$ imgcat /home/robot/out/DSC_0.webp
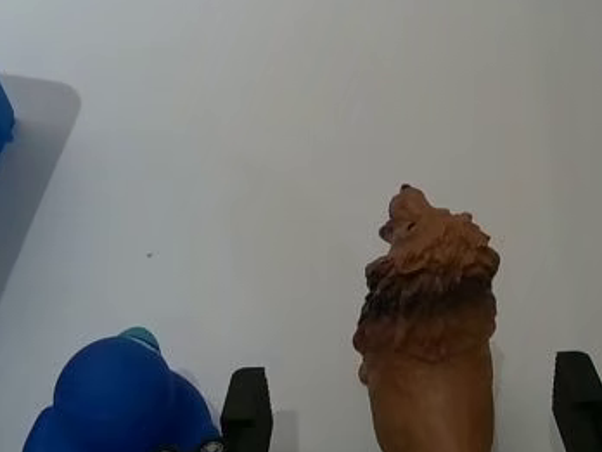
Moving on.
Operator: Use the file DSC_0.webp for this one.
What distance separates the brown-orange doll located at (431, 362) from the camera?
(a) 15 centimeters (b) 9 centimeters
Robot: a
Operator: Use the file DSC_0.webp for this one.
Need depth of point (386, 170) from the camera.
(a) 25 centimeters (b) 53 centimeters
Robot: a
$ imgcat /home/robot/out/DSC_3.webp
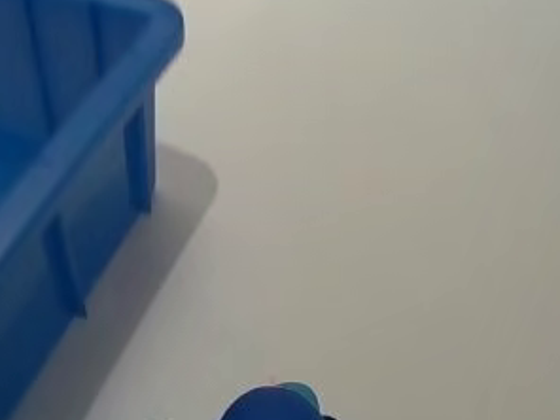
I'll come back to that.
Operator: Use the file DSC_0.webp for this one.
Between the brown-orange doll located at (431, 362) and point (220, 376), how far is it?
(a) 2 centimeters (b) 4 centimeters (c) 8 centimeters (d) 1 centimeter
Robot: c
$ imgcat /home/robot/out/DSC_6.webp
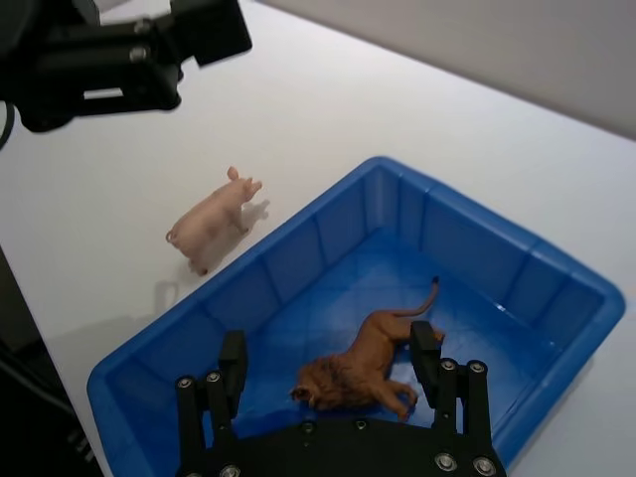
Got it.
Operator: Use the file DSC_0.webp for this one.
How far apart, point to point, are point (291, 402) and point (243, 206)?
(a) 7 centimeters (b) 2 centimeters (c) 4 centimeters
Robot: a
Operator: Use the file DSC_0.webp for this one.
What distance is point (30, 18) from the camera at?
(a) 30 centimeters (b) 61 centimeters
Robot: a
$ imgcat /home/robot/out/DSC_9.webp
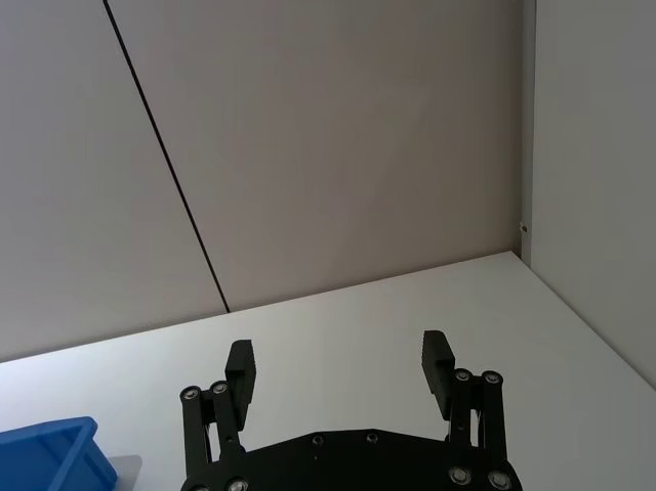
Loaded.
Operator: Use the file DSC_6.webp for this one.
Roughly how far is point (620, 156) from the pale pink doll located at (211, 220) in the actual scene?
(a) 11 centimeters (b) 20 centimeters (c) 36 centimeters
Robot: c
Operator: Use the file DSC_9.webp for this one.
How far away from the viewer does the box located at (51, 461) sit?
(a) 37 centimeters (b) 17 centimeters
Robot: a
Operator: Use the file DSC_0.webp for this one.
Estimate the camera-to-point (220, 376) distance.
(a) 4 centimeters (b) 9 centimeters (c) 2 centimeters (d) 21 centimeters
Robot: d
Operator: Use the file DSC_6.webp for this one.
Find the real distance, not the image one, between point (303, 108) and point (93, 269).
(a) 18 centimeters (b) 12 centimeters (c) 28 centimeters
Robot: c
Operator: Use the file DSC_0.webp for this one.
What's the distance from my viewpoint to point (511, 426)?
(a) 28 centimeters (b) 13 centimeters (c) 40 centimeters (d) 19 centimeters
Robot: d
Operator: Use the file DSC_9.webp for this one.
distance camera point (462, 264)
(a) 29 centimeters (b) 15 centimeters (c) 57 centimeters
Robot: c
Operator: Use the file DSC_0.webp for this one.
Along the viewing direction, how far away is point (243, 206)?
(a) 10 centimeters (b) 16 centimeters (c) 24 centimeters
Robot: c
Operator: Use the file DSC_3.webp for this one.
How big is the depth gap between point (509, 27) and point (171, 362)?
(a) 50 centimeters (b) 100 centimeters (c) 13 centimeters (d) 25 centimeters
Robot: c
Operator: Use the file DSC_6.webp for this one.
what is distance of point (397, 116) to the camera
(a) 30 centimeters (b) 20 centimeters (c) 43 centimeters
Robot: c
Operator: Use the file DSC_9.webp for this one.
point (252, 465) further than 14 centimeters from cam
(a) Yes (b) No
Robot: b
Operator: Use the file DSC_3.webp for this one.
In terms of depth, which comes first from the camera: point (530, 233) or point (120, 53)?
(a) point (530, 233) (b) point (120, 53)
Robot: b
